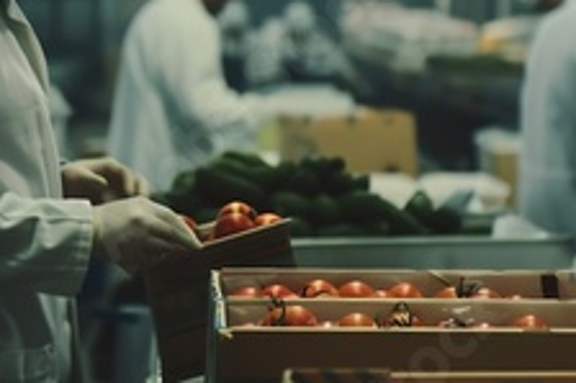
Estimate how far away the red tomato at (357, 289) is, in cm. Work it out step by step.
Edges: (338, 290), (375, 289)
Real size ≈ 7.0 cm
Size in pixels = √((375 − 338)² + (290 − 289)²) = 37 px
Focal length ≈ 1320 px
Depth = focal length × real size / size in pixels = 1320 × 7.0 / 37 = 249.7 cm
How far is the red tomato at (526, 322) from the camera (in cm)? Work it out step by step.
Edges: (510, 323), (544, 322)
Real size ≈ 5.8 cm
Size in pixels = √((544 − 510)² + (323 − 322)²) = 34 px
Depth = focal length × real size / size in pixels = 1320 × 5.8 / 34 = 225.2 cm
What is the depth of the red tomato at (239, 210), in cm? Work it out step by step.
Edges: (217, 213), (257, 213)
Real size ≈ 8.6 cm
Size in pixels = 257 − 217 = 40 px
Depth = focal length × real size / size in pixels = 1320 × 8.6 / 40 = 283.8 cm
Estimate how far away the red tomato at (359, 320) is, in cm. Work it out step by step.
Edges: (338, 322), (375, 322)
Real size ≈ 6.3 cm
Size in pixels = 375 − 338 = 37 px
Depth = focal length × real size / size in pixels = 1320 × 6.3 / 37 = 224.8 cm
